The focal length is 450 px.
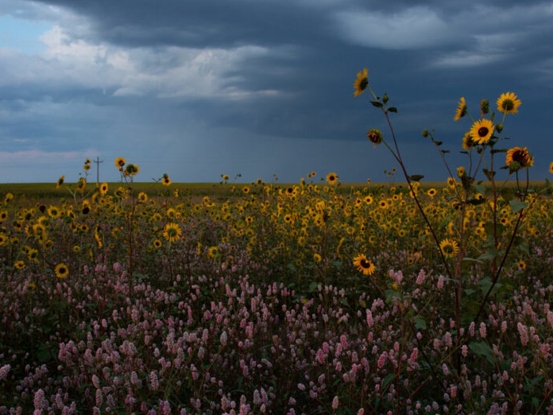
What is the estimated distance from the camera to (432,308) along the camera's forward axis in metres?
3.98

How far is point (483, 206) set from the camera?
6834 millimetres

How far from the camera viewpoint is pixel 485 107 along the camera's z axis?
10.3 feet

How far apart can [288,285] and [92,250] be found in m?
3.92

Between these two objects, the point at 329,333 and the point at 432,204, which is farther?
the point at 432,204

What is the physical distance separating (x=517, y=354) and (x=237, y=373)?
187 centimetres

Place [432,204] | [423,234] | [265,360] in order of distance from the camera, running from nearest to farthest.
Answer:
[265,360]
[423,234]
[432,204]

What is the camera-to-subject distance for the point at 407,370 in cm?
280

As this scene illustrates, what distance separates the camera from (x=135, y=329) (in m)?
3.56

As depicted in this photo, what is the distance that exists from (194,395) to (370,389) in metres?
1.12

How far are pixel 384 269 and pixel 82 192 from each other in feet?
14.7

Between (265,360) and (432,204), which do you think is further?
(432,204)

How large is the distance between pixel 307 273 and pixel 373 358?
2.53 meters

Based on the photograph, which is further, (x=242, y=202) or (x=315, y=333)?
(x=242, y=202)

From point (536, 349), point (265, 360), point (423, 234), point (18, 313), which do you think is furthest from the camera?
point (423, 234)

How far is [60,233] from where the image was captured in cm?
766

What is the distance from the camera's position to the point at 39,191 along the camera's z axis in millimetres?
40035

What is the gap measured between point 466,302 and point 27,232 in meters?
6.33

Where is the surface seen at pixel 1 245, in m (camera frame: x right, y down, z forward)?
(-4.50, 0.63, 7.89)

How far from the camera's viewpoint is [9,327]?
446 cm

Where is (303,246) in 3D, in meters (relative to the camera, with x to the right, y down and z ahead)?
(0.39, 0.56, 6.45)

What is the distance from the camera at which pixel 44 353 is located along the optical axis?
4.06m

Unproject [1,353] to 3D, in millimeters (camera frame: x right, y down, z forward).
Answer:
(-2393, 1277, 4184)
